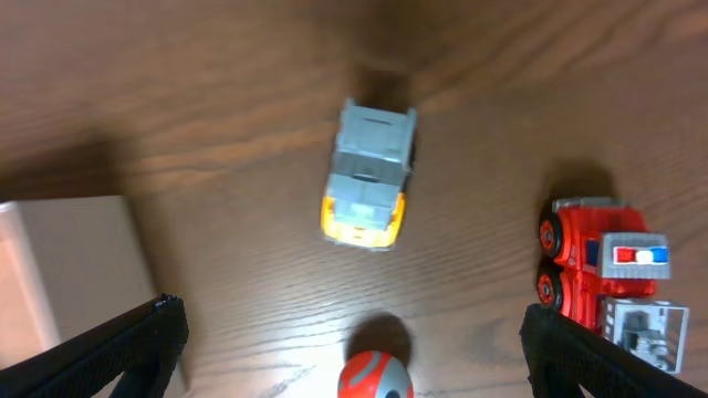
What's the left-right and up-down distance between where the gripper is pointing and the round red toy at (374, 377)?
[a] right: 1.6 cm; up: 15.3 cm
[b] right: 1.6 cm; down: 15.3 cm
[b] right: 1.6 cm; down: 15.3 cm
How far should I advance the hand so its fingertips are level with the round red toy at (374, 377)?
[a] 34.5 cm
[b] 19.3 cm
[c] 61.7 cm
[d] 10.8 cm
[d] 10.8 cm
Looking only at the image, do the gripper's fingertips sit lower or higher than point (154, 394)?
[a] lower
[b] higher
[b] higher
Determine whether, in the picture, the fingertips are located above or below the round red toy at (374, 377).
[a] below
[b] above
[b] above
